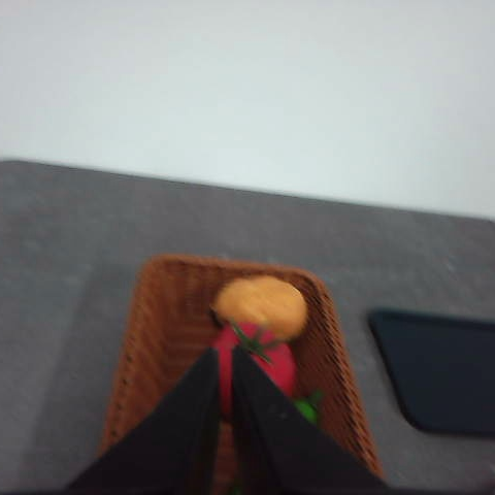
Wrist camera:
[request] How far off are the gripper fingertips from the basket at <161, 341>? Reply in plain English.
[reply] 334 mm from the fingertips.
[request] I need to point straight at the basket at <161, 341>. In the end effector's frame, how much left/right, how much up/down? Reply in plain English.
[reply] Move 62 mm to the left and 169 mm down.
